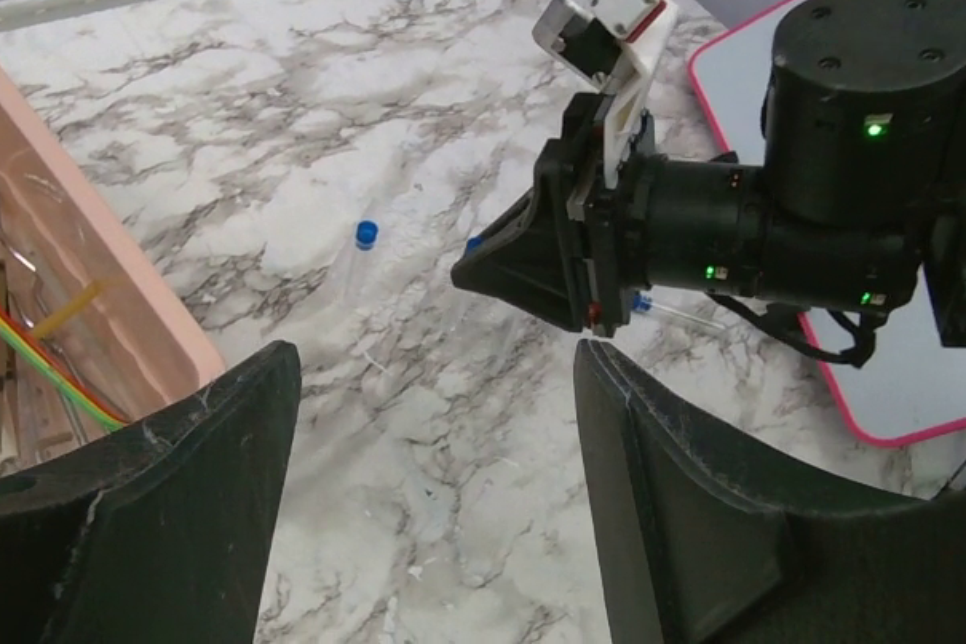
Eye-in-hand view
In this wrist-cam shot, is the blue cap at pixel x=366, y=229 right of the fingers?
no
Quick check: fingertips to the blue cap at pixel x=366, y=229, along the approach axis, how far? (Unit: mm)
207 millimeters
